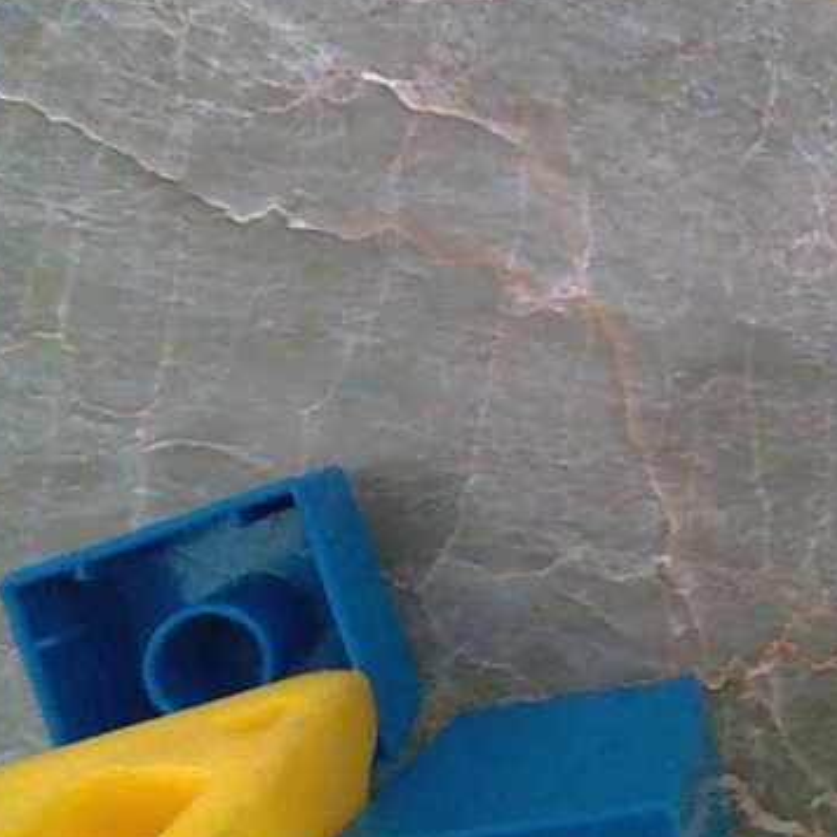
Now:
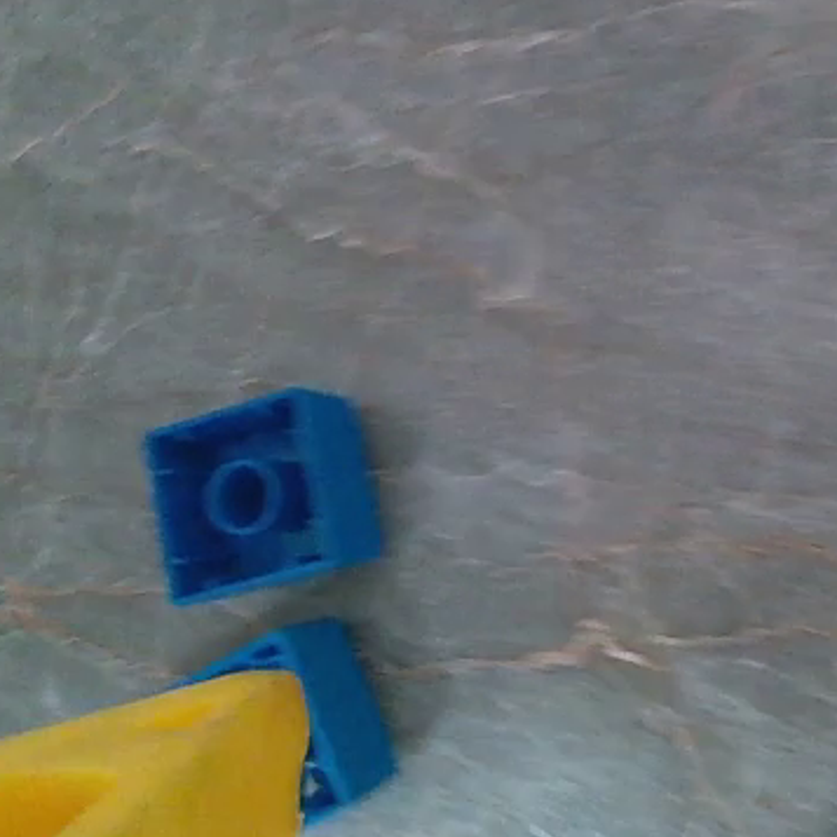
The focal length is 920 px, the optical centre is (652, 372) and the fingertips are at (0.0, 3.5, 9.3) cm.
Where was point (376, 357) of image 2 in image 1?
[358, 397]
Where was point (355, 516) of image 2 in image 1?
[378, 641]
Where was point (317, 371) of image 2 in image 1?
[269, 423]
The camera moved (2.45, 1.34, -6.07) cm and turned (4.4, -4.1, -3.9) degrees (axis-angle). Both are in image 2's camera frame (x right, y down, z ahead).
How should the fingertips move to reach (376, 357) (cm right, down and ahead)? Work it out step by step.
Match in image 1: (358, 397)
Lens distortion: small
Corrected for the turn = (358, 397) rotated by (-4.4, 4.1, 3.9) degrees = (425, 449)
Disparity in y = 449 - 357 = 92 px
Pixels from centre = 449 - 372 = 77 px
Depth = (focal length * move down - pixels from centre * move ahead) / disparity = (920 * 1.34 - 77 * (-6.07)) / 92 = (1232.8 - (-467.39)) / 92 = 1700.19 / 92 = 18.5 cm
Right of the camera = (x - centre x) * depth / focal length = (376 - 652) * 18.5 / 920 = -5.5 cm
Down from the camera = (y - centre y) * depth / focal length = (357 - 372) * 18.5 / 920 = -0.3 cm
From the fingertips = (right, down, depth) - fingertips = (-5.5, -0.3, 18.5) - (0.0, 3.5, 9.3) = (-5.5, -3.8, 9.2) cm
Is that point where the fingertips would close? no
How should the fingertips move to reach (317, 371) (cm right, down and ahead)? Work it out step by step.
Match in image 1: (269, 423)
Lens distortion: small
Corrected for the turn = (269, 423) rotated by (-4.4, 4.1, 3.9) degrees = (337, 468)
Disparity in y = 468 - 371 = 97 px
Pixels from centre = 468 - 372 = 96 px
Depth = (focal length * move down - pixels from centre * move ahead) / disparity = (920 * 1.34 - 96 * (-6.07)) / 97 = (1232.8 - (-582.72)) / 97 = 1815.52 / 97 = 18.7 cm
Right of the camera = (x - centre x) * depth / focal length = (317 - 652) * 18.7 / 920 = -6.8 cm
Down from the camera = (y - centre y) * depth / focal length = (371 - 372) * 18.7 / 920 = 0.0 cm
From the fingertips = (right, down, depth) - fingertips = (-6.8, 0.0, 18.7) - (0.0, 3.5, 9.3) = (-6.8, -3.5, 9.4) cm
Is that point where the fingertips would close? no
